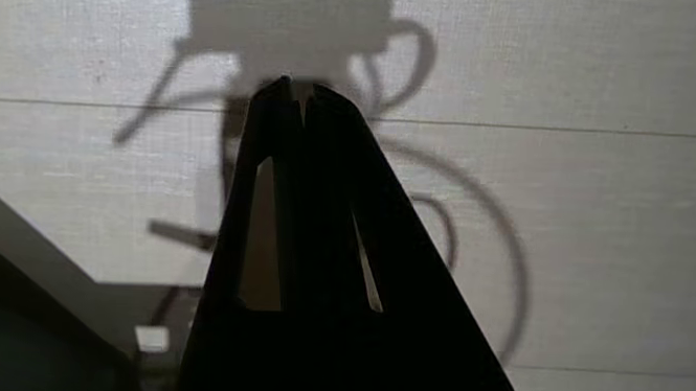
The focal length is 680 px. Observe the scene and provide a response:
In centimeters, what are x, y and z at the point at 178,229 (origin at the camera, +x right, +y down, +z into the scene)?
(-12.4, 2.5, 48.6)

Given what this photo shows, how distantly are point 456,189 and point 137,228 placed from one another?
0.756 feet

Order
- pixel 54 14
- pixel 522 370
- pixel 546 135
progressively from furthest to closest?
pixel 522 370
pixel 546 135
pixel 54 14

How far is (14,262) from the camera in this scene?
48.3cm

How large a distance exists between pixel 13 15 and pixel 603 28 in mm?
386

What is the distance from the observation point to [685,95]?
0.485 meters

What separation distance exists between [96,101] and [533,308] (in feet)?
1.170

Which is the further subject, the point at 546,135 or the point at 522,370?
the point at 522,370

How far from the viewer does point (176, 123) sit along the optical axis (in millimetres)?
452

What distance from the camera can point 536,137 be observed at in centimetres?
48.6

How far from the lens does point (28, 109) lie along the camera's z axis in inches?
17.14

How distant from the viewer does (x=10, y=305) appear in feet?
1.634

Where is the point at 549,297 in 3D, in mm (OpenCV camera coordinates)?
(148, 74, 542)

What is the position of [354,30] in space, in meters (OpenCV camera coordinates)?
(0.004, -0.108, 0.440)

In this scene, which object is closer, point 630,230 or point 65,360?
point 65,360

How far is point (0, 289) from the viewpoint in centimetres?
49.1

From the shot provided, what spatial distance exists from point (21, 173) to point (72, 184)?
0.037 m

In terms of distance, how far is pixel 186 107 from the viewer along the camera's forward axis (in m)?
0.448

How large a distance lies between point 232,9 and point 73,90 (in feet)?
0.400

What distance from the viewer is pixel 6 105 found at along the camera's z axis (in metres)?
0.432

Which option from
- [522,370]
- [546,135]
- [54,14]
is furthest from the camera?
[522,370]

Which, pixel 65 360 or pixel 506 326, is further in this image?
pixel 506 326

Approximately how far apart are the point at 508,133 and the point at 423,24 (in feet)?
0.324
